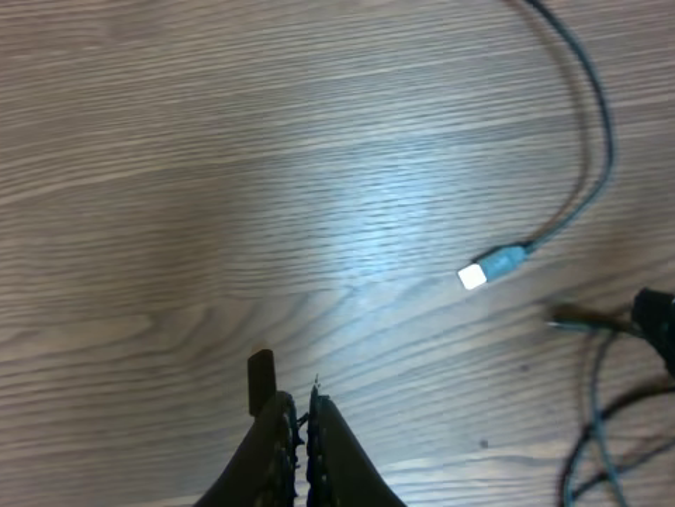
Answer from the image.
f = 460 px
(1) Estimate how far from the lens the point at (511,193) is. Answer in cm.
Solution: 30.2 centimetres
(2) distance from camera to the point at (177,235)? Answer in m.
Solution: 0.286 metres
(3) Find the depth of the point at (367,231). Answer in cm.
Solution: 29.5 centimetres
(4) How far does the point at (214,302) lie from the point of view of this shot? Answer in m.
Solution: 0.289 metres
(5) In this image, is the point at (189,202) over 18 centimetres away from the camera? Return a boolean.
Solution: True
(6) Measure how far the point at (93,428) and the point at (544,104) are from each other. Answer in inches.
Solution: 14.2 inches
